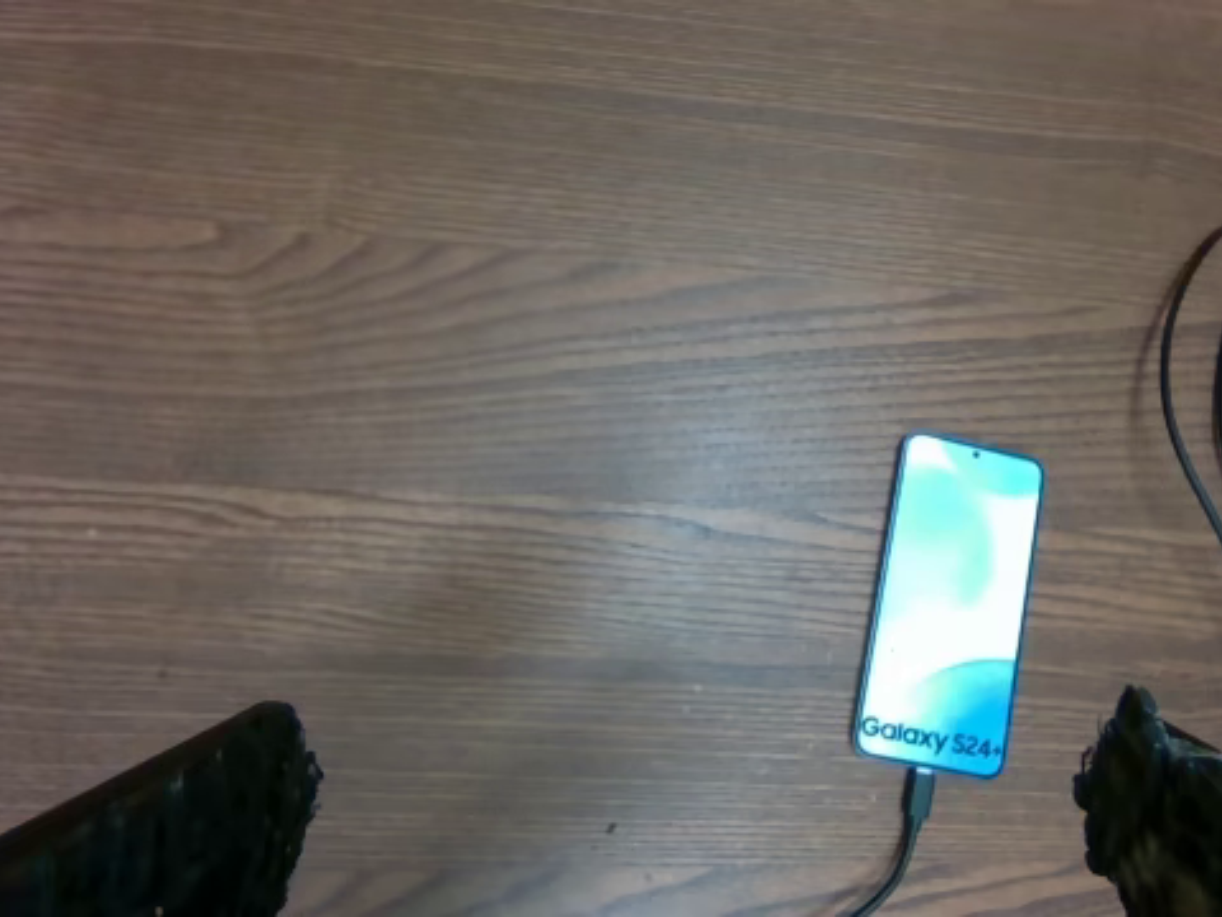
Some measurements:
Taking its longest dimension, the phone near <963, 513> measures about 15.7 centimeters.
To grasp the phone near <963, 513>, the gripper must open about 7.4 centimeters.
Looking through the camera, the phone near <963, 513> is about 40.9 centimeters away.
